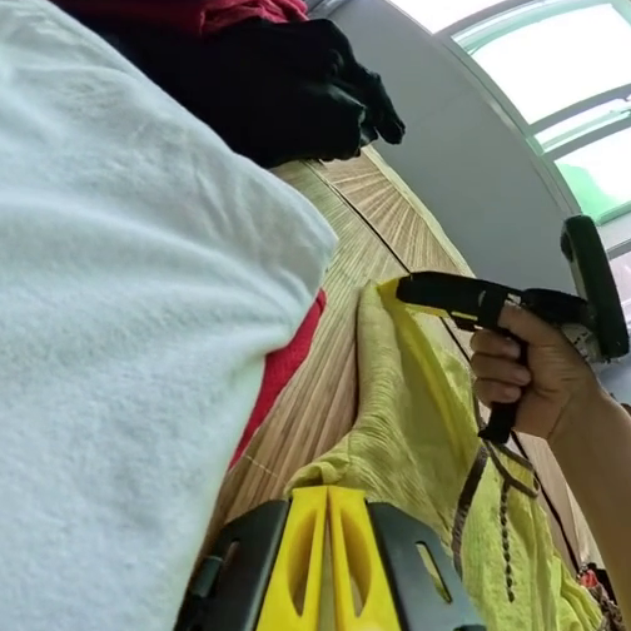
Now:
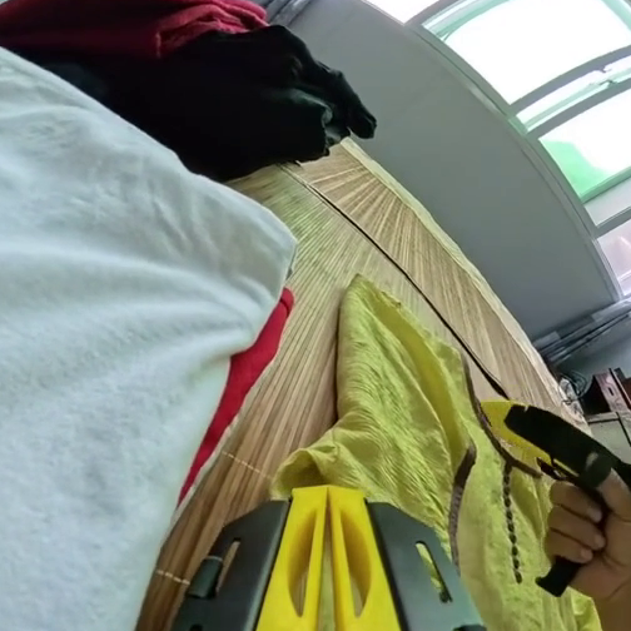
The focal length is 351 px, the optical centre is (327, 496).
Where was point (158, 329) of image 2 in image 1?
[196, 314]
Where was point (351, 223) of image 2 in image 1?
[369, 227]
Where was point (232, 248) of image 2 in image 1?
[273, 237]
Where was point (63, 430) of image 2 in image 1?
[86, 418]
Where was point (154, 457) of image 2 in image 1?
[193, 463]
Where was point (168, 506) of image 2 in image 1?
[204, 519]
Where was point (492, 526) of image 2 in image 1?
[490, 544]
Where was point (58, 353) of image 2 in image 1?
[83, 328]
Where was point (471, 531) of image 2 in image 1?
[472, 549]
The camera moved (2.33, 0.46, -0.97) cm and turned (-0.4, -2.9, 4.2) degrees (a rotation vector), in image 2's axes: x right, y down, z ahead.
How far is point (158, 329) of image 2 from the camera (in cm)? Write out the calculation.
Match in image 1: (196, 314)
Lens distortion: too large to triangulate
Depth by eye ~ 13.2 cm
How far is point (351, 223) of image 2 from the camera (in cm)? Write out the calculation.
Match in image 1: (369, 227)
Lens distortion: too large to triangulate
Depth by eye ~ 50.6 cm
